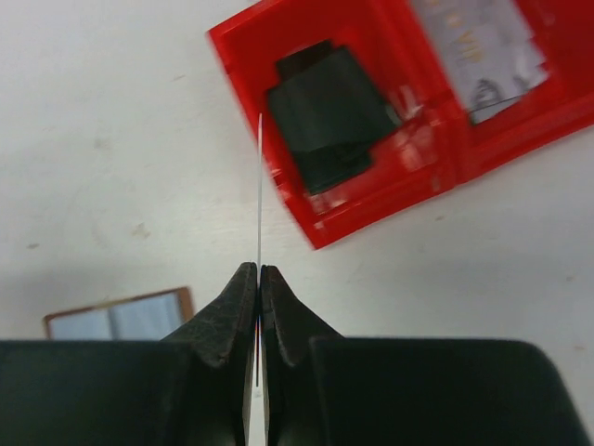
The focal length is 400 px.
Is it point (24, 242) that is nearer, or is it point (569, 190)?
point (569, 190)

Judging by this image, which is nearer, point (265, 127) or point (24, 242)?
point (265, 127)

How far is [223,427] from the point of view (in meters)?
0.058

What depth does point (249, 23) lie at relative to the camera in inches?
11.37

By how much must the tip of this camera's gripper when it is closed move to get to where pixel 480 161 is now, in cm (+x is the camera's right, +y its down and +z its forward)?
(14.7, -6.3, 15.3)

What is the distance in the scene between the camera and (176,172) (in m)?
0.376

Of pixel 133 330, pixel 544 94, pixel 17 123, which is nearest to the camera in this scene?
pixel 544 94

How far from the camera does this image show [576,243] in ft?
1.091

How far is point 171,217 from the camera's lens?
376 mm

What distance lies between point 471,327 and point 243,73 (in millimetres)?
273

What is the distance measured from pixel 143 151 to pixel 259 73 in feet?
0.448

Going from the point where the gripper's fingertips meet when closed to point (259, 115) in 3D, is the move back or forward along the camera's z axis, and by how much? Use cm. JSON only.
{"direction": "forward", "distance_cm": 14.2}

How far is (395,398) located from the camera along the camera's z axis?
3.1 centimetres

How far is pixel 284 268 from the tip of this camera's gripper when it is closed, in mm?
214

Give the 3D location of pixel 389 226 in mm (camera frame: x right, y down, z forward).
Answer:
(78, 3, 351)

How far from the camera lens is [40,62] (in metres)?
0.398

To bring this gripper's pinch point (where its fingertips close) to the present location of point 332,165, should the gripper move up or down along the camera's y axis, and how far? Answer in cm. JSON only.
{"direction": "up", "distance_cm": 6.6}

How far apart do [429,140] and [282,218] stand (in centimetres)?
14.0

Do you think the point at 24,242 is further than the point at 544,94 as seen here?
Yes

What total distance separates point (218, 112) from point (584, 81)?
28.8 centimetres

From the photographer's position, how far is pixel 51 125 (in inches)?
15.55

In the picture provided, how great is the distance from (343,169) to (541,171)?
0.157m

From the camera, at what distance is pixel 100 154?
387 millimetres

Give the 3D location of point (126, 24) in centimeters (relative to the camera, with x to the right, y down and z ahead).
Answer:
(-17.0, -19.8, 38.6)

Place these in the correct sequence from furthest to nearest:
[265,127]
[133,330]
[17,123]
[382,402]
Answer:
[17,123], [133,330], [265,127], [382,402]

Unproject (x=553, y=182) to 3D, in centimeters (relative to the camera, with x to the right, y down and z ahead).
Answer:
(20.4, -3.2, 33.5)

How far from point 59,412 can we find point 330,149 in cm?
32.8
